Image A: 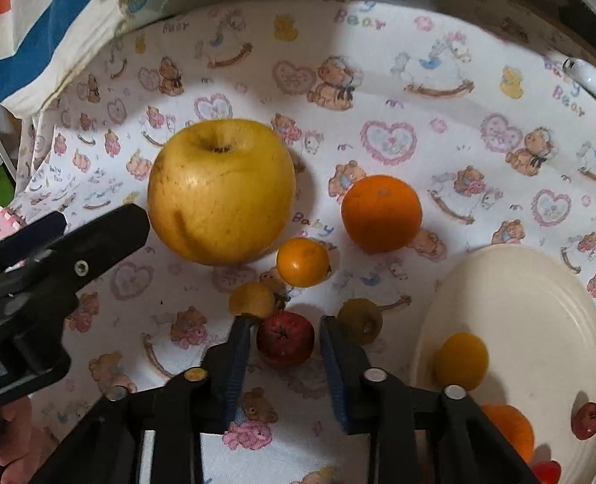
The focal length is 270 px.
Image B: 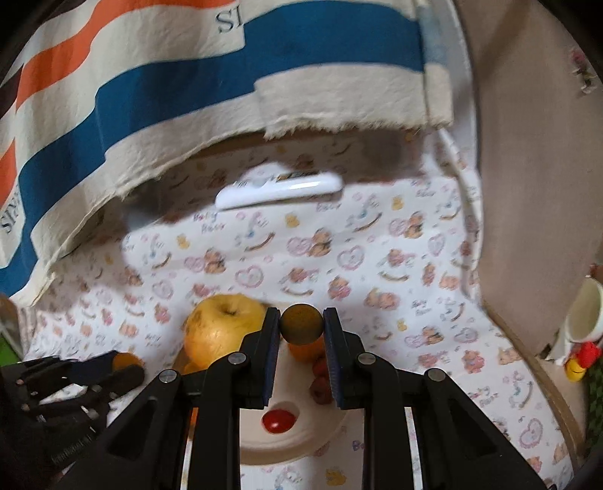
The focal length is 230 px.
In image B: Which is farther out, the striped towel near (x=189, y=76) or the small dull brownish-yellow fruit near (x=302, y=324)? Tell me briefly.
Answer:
The striped towel sits farther back.
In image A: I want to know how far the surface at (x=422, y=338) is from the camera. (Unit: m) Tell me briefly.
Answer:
0.105m, roughly.
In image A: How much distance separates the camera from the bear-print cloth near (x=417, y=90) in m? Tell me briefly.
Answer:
0.126m.
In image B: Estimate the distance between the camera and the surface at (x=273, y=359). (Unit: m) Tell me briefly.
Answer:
Roughly 0.091m.
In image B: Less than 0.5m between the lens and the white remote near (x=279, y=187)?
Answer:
Yes.
